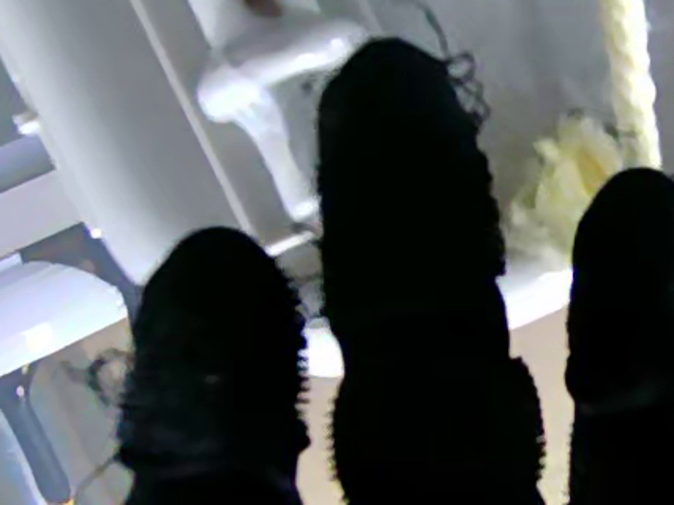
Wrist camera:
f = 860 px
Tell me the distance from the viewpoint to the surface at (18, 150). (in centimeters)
Approximately 42.1 centimeters
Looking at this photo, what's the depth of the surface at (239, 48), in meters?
Approximately 0.137 meters
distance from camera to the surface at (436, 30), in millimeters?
Approximately 148 millimeters
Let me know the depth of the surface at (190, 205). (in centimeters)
Approximately 14.7 centimeters
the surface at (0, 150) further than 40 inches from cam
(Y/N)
N
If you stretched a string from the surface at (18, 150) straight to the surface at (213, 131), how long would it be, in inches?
Approximately 11.8 inches
